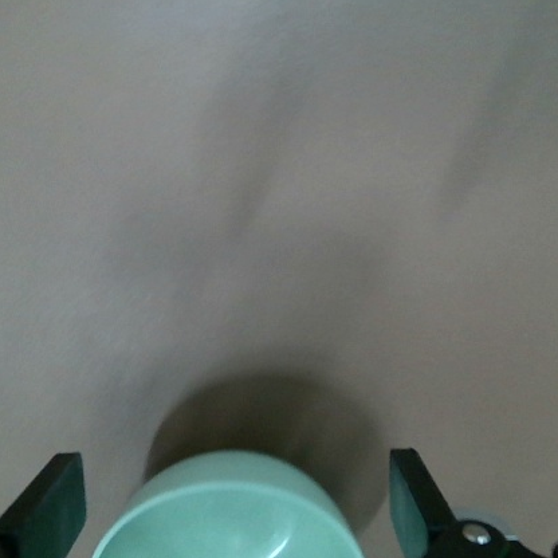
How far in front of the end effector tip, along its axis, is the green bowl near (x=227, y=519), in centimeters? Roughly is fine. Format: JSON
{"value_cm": 11}
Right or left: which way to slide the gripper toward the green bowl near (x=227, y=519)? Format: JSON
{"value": "left"}
